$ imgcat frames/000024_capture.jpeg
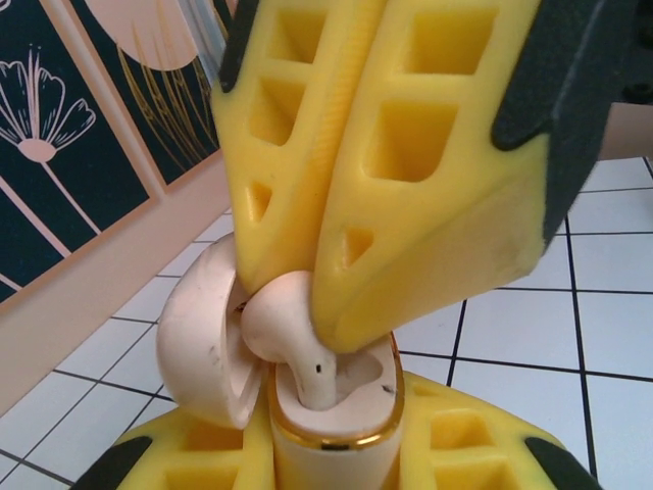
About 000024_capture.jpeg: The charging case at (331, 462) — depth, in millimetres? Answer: approximately 56 mm
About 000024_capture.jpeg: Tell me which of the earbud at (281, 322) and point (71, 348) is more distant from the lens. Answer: point (71, 348)
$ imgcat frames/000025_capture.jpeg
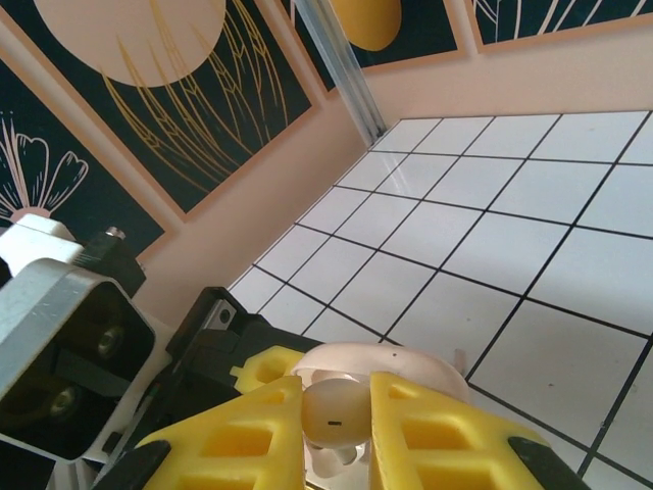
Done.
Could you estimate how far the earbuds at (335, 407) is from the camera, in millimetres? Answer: approximately 85 mm
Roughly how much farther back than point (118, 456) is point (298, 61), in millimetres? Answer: approximately 585 mm
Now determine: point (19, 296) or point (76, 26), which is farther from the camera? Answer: point (76, 26)
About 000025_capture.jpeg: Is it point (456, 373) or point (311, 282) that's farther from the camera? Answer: point (311, 282)
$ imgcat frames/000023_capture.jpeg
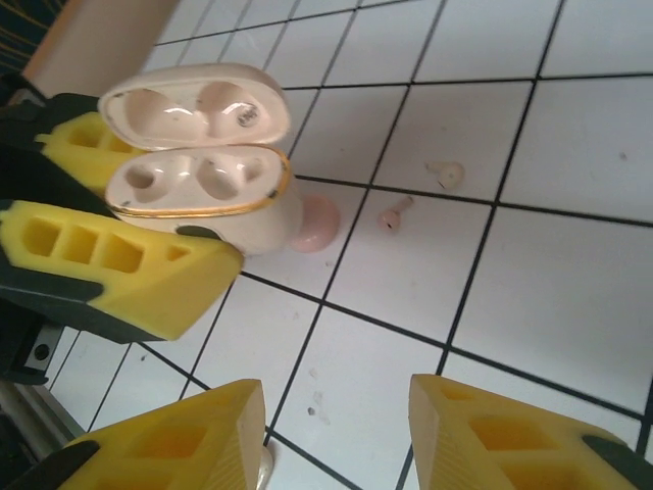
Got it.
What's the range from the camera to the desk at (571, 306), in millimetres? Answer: approximately 223 mm
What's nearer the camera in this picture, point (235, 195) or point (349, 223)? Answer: point (235, 195)
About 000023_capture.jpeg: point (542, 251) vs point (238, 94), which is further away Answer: point (542, 251)
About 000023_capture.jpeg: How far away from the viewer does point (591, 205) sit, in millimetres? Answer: approximately 237 mm
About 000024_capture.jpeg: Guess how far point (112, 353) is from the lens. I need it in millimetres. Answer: approximately 523 mm
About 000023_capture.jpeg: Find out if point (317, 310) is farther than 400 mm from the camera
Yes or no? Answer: no
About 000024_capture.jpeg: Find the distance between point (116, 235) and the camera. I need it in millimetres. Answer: approximately 616 mm
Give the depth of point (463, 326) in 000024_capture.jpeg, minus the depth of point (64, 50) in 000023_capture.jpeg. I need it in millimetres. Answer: -234 mm
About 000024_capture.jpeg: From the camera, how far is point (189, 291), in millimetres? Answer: approximately 63 mm
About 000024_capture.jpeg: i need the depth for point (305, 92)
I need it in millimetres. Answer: approximately 61 mm
